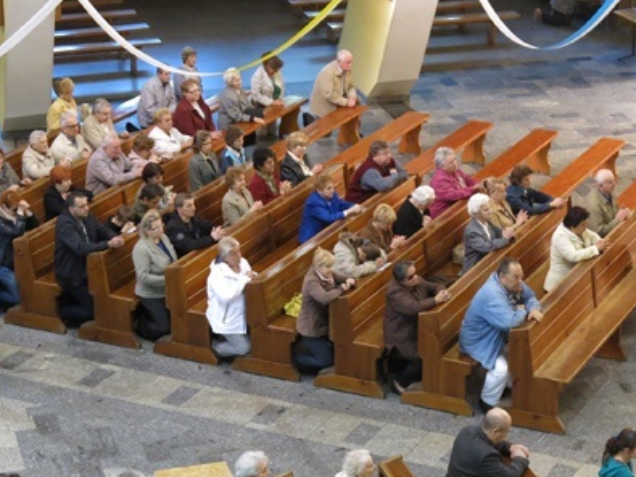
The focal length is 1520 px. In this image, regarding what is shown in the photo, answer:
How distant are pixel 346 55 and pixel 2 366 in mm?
5351

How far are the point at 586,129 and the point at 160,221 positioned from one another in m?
6.10

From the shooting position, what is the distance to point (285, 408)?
10524 mm

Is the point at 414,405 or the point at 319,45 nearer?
the point at 414,405

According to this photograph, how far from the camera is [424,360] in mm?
10349

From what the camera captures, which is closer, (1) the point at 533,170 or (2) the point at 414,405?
(2) the point at 414,405

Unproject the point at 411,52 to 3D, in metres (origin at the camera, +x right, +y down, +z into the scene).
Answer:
(1.00, -1.98, 16.26)

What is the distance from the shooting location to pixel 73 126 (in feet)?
43.1

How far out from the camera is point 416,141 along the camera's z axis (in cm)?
1500

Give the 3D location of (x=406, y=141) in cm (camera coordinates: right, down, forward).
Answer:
(87, -96, 1501)

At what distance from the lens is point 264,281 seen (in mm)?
10728

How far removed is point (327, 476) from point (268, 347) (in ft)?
4.98

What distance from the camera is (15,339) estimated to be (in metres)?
11.6

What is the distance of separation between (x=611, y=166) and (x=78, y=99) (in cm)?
608

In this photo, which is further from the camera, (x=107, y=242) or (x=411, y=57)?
(x=411, y=57)

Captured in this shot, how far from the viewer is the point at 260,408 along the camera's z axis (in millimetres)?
10528

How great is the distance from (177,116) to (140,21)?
239 inches

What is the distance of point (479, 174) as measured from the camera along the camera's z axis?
1336cm

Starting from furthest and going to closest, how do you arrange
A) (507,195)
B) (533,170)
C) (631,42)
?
(631,42), (533,170), (507,195)

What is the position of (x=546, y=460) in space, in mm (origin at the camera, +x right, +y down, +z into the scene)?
(1473, 1427, 9775)

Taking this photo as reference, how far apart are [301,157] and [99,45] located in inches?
220

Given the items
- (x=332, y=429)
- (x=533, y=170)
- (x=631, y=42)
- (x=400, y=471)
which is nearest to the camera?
(x=400, y=471)

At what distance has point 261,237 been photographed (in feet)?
39.2
